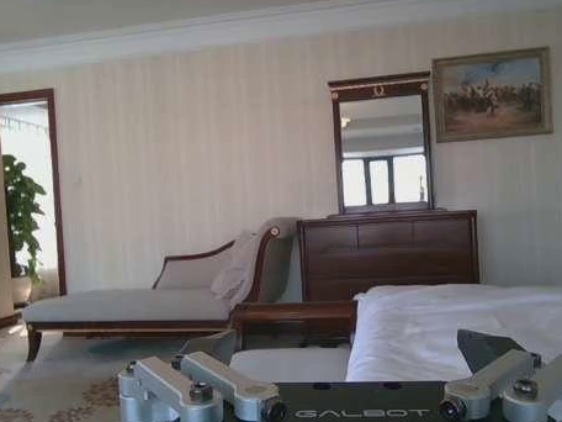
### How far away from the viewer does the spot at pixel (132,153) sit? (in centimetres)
The camera is 404.8 cm from the spot at pixel (132,153).

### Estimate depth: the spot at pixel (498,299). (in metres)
It's roughly 1.298 m from the lens.

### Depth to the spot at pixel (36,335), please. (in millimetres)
About 3439 mm from the camera.

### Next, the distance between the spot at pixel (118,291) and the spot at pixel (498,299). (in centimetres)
It's about 308.6 cm.

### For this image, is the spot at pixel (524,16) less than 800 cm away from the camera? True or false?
true

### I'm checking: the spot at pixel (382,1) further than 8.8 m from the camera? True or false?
false

